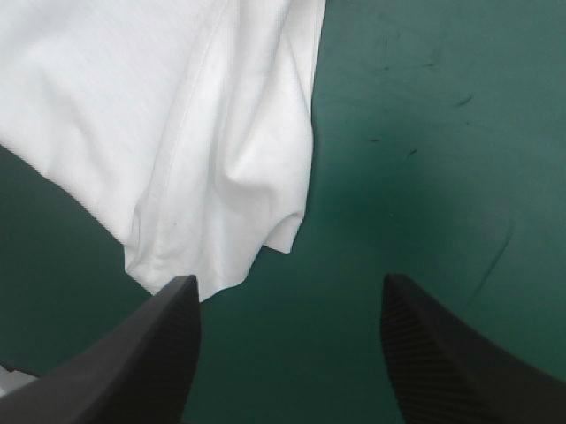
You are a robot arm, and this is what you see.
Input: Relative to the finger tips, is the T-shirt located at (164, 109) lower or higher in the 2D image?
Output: higher
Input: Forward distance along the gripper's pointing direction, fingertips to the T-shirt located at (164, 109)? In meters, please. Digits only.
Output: 0.132
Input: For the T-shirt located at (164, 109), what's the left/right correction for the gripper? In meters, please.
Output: 0.065 to the left
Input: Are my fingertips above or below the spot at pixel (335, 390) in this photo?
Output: above
